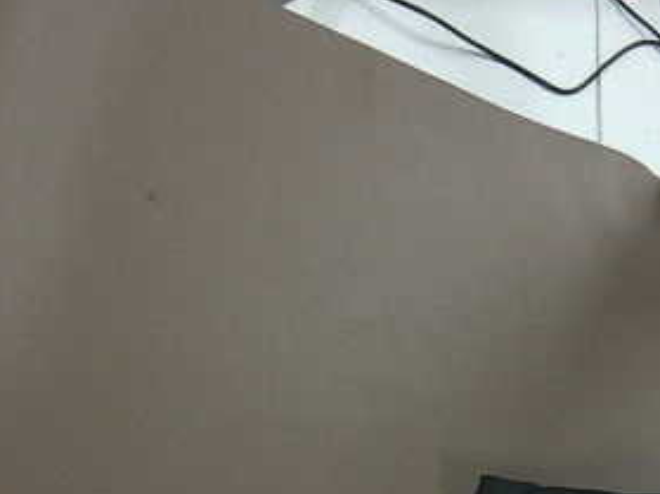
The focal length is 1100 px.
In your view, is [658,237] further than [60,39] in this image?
Yes

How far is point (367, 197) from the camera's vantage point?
0.452m

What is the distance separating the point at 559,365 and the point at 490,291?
1.67 inches

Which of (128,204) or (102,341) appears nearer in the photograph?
(102,341)

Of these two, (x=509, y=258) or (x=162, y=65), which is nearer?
(x=162, y=65)

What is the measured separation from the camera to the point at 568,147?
0.522 m

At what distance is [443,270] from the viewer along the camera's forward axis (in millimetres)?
451

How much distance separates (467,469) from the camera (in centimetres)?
40.8

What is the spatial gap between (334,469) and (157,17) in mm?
191

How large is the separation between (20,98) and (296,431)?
5.98 inches

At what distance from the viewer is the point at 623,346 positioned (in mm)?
476

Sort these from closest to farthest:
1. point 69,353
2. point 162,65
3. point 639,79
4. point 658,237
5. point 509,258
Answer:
1. point 69,353
2. point 162,65
3. point 509,258
4. point 658,237
5. point 639,79

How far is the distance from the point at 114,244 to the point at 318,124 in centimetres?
10.9

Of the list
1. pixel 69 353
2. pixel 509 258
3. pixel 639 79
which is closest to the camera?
pixel 69 353

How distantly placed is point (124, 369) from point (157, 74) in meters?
0.125

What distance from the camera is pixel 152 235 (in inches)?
15.72

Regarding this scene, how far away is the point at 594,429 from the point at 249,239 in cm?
16.3

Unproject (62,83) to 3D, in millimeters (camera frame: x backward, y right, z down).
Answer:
(-414, -96, -58)

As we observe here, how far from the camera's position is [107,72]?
1.394 feet

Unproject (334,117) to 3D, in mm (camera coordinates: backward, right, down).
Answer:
(-465, 2, -54)

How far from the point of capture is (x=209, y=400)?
0.377 meters

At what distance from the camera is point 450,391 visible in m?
0.423

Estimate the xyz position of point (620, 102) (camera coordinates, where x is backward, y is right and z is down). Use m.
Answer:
(-0.738, 0.196, -0.098)
